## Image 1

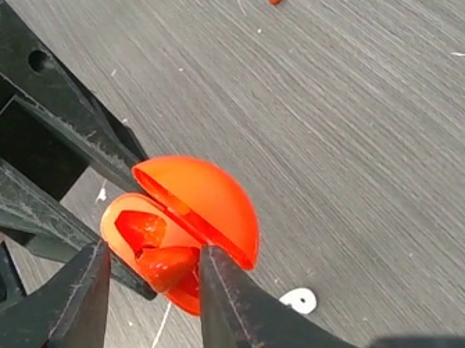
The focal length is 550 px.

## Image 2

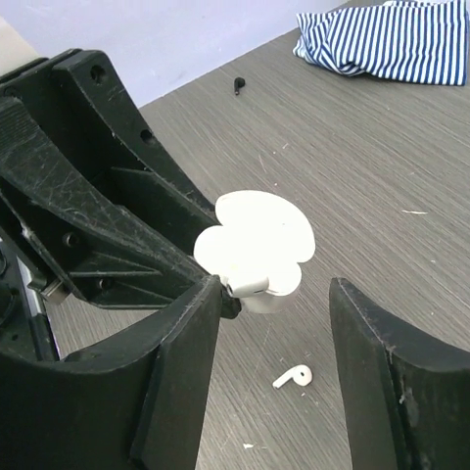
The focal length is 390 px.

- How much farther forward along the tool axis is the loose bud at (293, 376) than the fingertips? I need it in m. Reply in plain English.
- Approximately 0.035 m.
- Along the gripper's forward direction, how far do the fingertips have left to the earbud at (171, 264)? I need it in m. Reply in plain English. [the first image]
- Roughly 0.007 m ahead of the tips.
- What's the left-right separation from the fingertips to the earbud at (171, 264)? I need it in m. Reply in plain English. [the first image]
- Approximately 0.005 m to the right.
